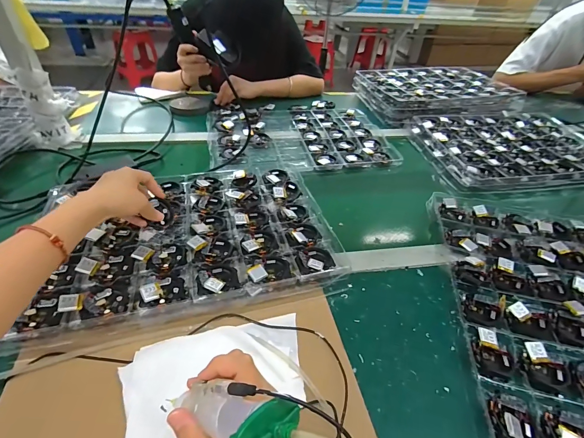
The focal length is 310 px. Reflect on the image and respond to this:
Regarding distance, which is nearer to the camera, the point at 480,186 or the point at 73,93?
the point at 480,186

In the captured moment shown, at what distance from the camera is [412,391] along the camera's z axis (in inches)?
13.77

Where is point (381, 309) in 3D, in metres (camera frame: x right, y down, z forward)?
(0.125, 0.127, 0.430)

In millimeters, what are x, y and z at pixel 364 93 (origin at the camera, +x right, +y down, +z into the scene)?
(238, -414, 1013)

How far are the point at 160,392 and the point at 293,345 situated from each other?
15.2 centimetres

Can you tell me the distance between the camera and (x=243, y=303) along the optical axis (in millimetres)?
409

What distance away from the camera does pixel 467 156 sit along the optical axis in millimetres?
728

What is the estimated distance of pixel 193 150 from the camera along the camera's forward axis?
740mm

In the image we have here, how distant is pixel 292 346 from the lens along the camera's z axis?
0.374m

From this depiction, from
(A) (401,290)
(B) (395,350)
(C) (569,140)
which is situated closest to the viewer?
(B) (395,350)

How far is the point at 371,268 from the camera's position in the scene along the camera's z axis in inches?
18.96

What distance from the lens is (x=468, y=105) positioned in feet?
2.995

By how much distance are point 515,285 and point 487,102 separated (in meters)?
0.689

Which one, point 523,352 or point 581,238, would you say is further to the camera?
point 581,238

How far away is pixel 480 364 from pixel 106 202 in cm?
47.6

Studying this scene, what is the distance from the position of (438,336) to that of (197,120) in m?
0.786

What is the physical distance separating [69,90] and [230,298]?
2.698 ft

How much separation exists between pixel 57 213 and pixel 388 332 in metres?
0.405

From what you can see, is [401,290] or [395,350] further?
[401,290]

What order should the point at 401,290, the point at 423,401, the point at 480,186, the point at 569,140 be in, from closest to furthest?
the point at 423,401 → the point at 401,290 → the point at 480,186 → the point at 569,140

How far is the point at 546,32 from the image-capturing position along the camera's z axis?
1.117 m

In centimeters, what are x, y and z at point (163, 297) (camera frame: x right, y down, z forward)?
(-16.0, 9.7, 38.3)

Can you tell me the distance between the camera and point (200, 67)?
0.859m
